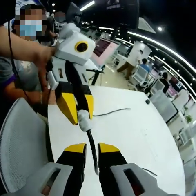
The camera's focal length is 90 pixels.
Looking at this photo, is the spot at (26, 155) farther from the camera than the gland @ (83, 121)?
yes
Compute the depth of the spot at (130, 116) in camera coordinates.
It's roughly 61.3 centimetres from the lens.
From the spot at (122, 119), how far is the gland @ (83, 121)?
Straight line: 48.0 centimetres.
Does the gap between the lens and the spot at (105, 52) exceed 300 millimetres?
yes
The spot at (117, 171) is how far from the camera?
It's roughly 4.5 centimetres from the lens.
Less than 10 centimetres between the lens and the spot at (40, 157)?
no
